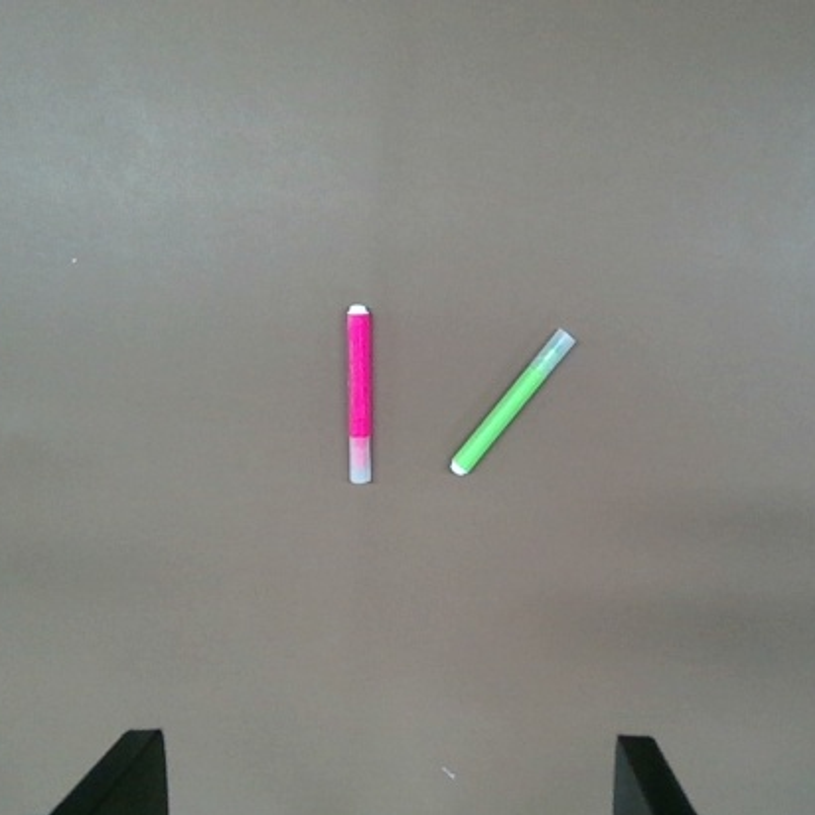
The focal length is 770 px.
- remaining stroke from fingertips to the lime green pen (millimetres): 410
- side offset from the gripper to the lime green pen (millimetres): 87 to the right
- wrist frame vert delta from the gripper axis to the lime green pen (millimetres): 98 up
